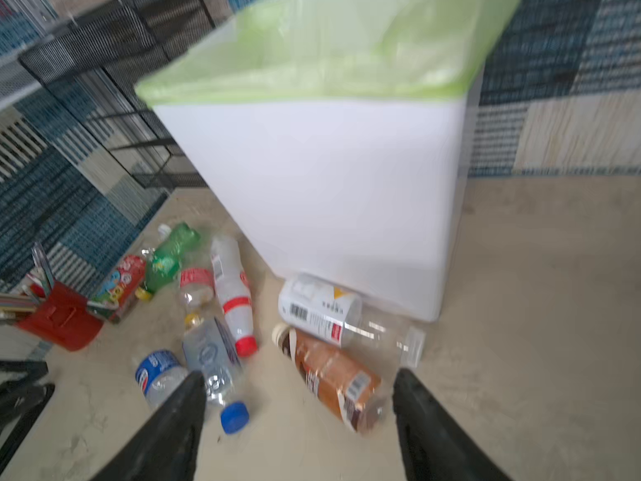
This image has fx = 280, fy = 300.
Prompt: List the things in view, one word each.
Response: bin, liner, bottles, holder, rack, gripper, table, wall

Prompt: camera to point (586, 350) distance pls
Report lengths in inches.
Response: approximately 12.8 in

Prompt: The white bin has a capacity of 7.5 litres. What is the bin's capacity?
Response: 7.5 litres

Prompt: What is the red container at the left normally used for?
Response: holding pens and pencils

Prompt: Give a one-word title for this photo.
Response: Recycling

